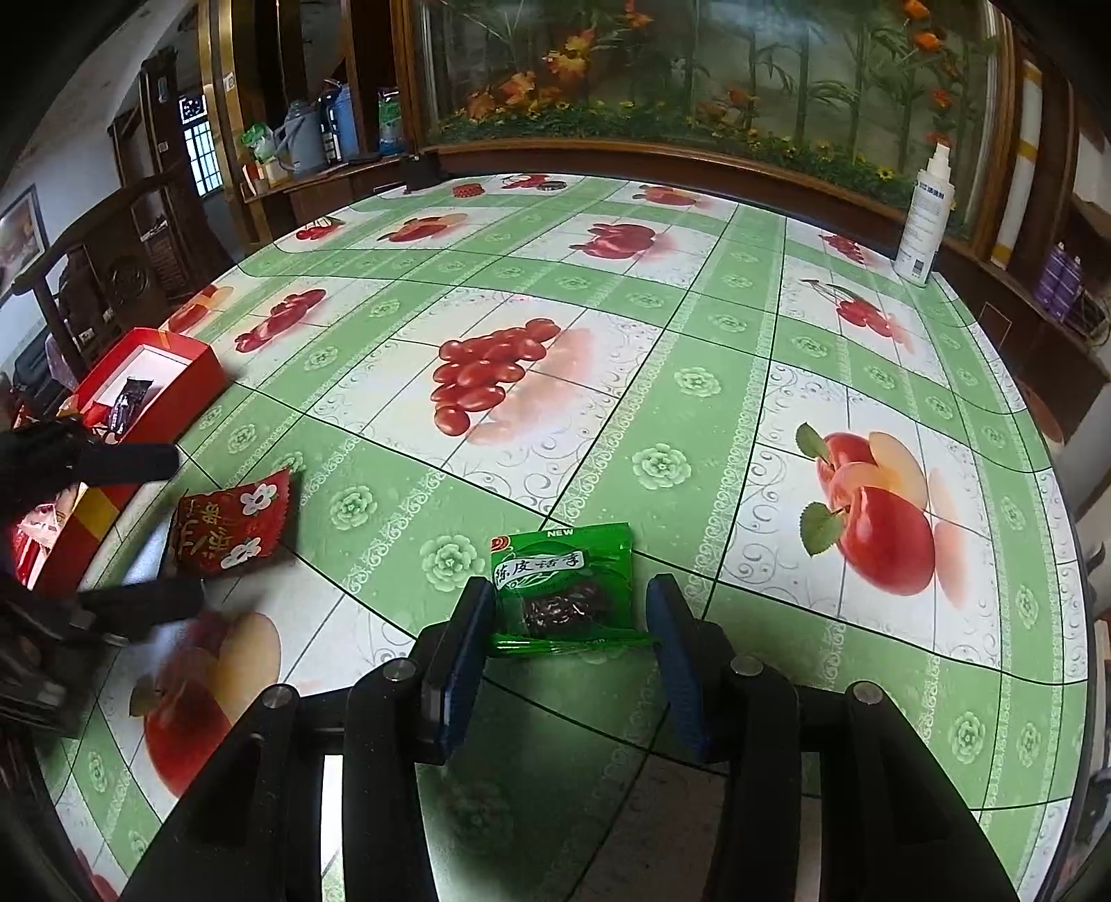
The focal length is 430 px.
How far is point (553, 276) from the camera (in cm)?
26.5
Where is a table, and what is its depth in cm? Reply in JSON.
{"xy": [694, 388], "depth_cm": 19.0}
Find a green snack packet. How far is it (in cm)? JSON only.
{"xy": [562, 590], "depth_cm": 11.1}
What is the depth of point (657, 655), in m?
0.109
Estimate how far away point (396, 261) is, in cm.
30.7
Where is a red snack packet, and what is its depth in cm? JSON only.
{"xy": [232, 521], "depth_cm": 13.6}
